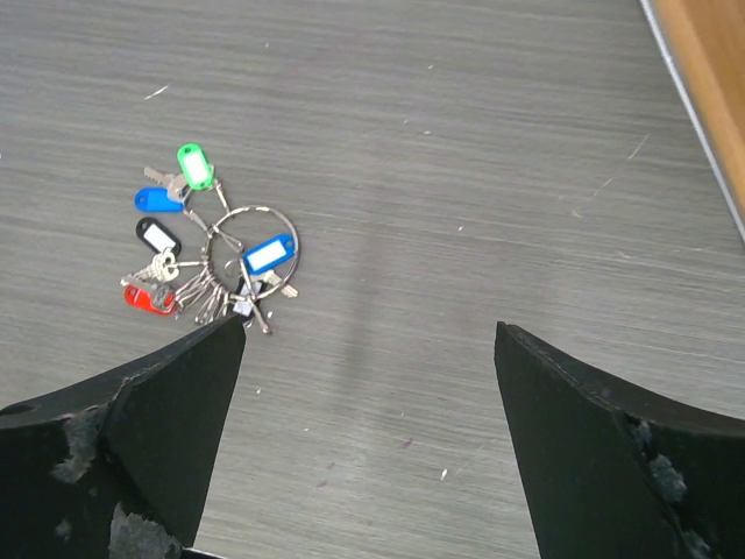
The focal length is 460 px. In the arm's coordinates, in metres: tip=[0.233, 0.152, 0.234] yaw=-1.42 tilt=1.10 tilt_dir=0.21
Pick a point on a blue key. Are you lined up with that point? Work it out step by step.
Blue key: at (275, 250)
Going straight down, the gripper lands at: (401, 361)
Offset right in the picture ≈ -0.103 m
Offset up in the picture ≈ 0.092 m
Picture right, in the arm's axes = (cos(yaw), sin(yaw)) = (cos(-1.42), sin(-1.42)) = (0.150, -0.989)
Picture up, in the arm's axes = (-sin(yaw), cos(yaw)) = (0.989, 0.150)
Move = offset right · picture right + offset up · picture up = -0.103 · (0.150, -0.989) + 0.092 · (0.989, 0.150) = (0.076, 0.116) m
Target = tip + move = (0.233, 0.152) + (0.076, 0.116) = (0.309, 0.268) m
Length of the move = √(0.076² + 0.116²) = 0.139 m
Lined up (within 0.02 m)? 0.139 ≥ 0.02, so no
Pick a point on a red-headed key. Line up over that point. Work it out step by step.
Red-headed key: at (137, 297)
Going straight down, the gripper lands at: (401, 361)
Offset right in the picture ≈ -0.223 m
Offset up in the picture ≈ 0.053 m
Picture right, in the arm's axes = (cos(yaw), sin(yaw)) = (cos(-1.42), sin(-1.42)) = (0.150, -0.989)
Picture up, in the arm's axes = (-sin(yaw), cos(yaw)) = (0.989, 0.150)
Move = offset right · picture right + offset up · picture up = -0.223 · (0.150, -0.989) + 0.053 · (0.989, 0.150) = (0.019, 0.228) m
Target = tip + move = (0.233, 0.152) + (0.019, 0.228) = (0.252, 0.380) m
Length of the move = √(0.019² + 0.228²) = 0.229 m
Lined up already (within 0.02 m)? 0.229 ≥ 0.02, so no
